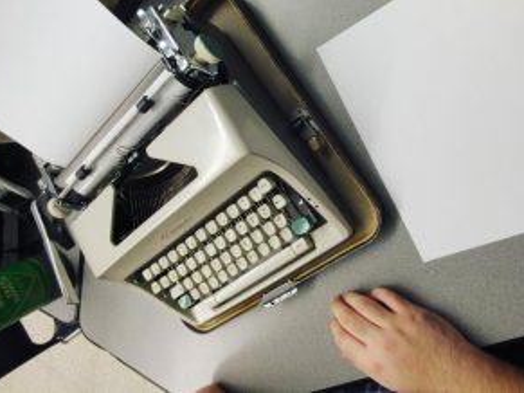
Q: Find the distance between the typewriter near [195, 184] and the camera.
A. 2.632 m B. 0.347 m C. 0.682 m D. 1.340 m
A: C.
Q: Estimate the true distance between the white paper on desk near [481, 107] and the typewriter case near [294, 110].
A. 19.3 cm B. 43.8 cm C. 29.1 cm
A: A.
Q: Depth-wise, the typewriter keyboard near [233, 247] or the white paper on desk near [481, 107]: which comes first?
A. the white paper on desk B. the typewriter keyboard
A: A.
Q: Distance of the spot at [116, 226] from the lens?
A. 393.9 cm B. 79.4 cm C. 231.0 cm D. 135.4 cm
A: B.
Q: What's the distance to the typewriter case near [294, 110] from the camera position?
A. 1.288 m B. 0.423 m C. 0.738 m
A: C.
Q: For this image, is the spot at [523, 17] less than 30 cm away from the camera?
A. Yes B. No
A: B.
